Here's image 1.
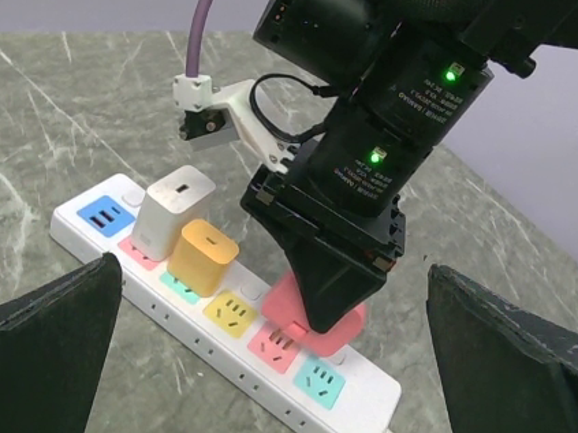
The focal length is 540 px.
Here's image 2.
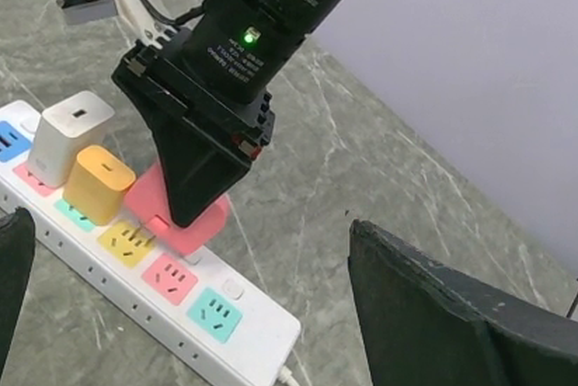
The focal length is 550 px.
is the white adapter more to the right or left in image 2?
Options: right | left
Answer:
left
